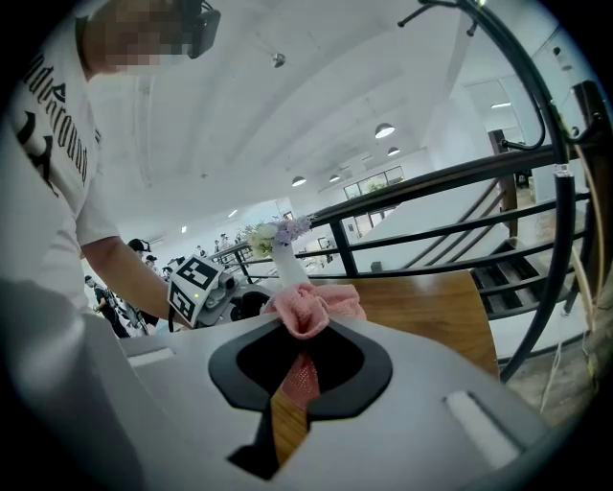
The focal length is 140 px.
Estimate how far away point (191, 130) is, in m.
1.990
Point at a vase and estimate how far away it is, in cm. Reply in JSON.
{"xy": [290, 271], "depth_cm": 40.9}
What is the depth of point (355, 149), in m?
5.239
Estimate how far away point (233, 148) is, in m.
3.190
